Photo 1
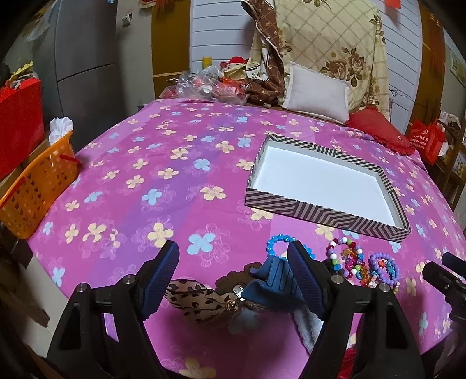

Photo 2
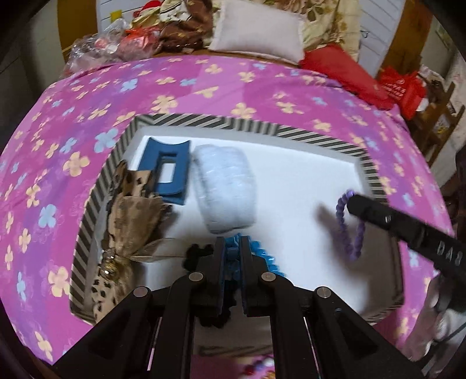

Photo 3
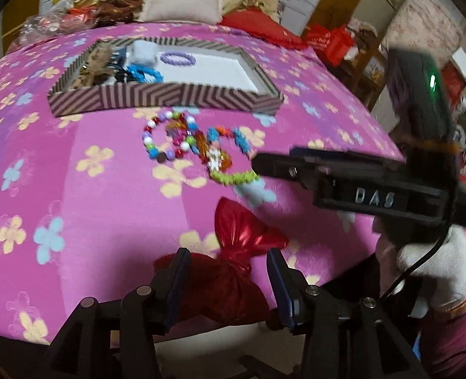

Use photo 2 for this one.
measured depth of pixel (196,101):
254 millimeters
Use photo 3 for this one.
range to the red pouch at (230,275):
121 millimeters
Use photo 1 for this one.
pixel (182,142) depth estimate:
451 millimeters
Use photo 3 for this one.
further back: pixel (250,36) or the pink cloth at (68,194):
pixel (250,36)
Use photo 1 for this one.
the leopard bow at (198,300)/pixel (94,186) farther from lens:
pixel (94,186)
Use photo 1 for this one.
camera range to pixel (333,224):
255 millimeters
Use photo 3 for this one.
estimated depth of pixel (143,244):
139 millimeters
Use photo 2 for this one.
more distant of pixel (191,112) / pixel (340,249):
pixel (191,112)
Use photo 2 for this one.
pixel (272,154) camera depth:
220 millimeters
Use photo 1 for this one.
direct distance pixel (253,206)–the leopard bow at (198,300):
173 millimeters
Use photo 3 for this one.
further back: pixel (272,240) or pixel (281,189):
pixel (281,189)
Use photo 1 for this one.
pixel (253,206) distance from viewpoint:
285 millimeters
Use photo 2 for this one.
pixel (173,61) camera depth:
378 millimeters
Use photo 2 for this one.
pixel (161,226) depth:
159 millimeters
